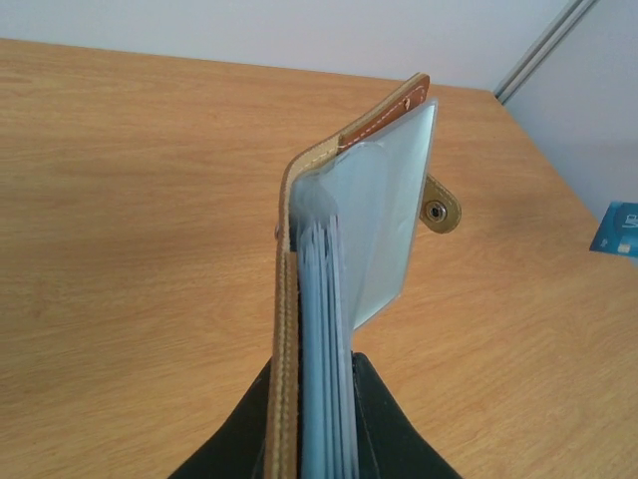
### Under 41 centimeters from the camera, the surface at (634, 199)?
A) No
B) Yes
A) No

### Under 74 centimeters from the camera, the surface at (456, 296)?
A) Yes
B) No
A) Yes

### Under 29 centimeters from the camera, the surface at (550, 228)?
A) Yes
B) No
B) No

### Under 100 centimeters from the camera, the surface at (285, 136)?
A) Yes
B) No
A) Yes

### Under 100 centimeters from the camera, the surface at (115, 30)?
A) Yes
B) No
A) Yes

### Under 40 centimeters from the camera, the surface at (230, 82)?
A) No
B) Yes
A) No

